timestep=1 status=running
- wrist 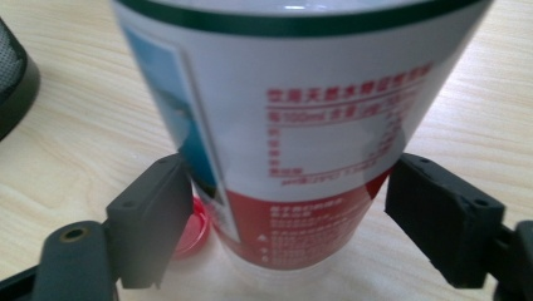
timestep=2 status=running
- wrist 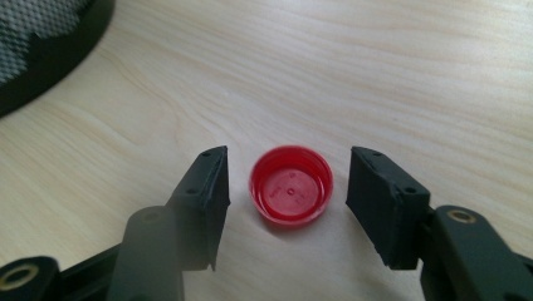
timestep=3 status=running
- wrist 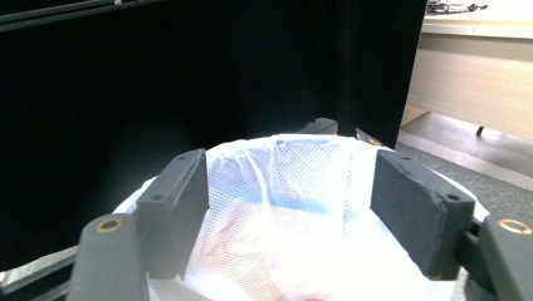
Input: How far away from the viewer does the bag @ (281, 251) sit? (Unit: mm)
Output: Approx. 301 millimeters
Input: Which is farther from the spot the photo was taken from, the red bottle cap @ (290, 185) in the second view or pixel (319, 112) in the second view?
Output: Pixel (319, 112) in the second view
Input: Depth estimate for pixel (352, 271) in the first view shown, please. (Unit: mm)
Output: Approx. 130 millimeters
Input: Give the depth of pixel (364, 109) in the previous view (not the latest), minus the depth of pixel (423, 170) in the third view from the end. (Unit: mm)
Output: 54 millimeters
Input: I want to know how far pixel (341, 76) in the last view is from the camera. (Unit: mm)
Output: Approx. 1552 millimeters
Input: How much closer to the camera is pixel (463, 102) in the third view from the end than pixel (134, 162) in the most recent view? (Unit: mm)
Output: 974 millimeters
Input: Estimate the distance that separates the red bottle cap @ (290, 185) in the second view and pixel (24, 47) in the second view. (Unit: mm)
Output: Approx. 171 millimeters
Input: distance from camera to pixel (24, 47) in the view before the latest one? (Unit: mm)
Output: Approx. 154 millimeters
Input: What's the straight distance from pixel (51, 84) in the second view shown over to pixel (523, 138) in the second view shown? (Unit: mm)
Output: Approx. 251 millimeters
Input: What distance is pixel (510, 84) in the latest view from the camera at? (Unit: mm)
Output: Approx. 1318 millimeters
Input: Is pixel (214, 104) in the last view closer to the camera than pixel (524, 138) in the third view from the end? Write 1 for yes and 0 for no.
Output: 0
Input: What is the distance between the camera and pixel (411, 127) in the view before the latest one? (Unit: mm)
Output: Approx. 127 millimeters
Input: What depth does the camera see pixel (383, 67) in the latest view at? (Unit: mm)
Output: Approx. 1361 millimeters
